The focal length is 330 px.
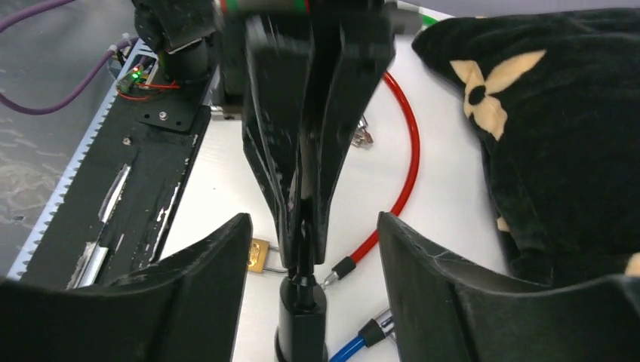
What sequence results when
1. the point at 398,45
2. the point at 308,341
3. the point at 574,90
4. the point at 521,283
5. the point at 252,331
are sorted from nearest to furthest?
the point at 521,283 → the point at 308,341 → the point at 252,331 → the point at 574,90 → the point at 398,45

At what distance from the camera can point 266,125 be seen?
13.1cm

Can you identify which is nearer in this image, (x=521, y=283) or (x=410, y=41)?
(x=521, y=283)

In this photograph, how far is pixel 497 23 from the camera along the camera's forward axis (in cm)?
45.7

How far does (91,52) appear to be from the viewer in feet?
1.461

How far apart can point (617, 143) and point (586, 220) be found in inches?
3.32

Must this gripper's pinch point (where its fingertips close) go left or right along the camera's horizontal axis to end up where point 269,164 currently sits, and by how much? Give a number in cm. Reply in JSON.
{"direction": "left", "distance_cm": 2.0}

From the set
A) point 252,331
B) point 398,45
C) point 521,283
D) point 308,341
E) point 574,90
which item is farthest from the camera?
point 398,45

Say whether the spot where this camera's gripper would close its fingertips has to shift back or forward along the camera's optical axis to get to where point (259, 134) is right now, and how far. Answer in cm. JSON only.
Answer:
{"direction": "forward", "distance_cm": 2.1}

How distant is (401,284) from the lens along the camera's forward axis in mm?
112

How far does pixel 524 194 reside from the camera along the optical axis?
1.277 ft

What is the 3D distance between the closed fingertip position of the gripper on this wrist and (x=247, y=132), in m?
0.063

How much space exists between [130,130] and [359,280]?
33.8 cm

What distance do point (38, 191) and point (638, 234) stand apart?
613 mm

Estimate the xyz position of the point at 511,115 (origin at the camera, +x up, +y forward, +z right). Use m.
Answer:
(0.089, 0.427, 0.255)

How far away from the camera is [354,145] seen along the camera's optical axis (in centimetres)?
45.9

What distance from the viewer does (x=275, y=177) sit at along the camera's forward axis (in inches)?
5.83

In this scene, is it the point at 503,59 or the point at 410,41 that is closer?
the point at 503,59

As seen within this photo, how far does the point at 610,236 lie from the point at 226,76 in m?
0.382

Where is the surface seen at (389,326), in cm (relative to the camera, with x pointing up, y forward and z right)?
(-15.6, 35.0, 7.7)

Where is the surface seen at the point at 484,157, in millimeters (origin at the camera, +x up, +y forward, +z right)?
(36, 483, 248)

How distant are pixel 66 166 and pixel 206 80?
0.199 m

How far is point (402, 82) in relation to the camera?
524 millimetres

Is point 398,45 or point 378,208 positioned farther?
point 398,45

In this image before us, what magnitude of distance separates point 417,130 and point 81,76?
469 millimetres

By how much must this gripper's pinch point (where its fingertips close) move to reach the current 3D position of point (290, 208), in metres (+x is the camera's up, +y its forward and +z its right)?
(0.004, 0.007, -0.012)

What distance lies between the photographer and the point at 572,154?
35.7cm
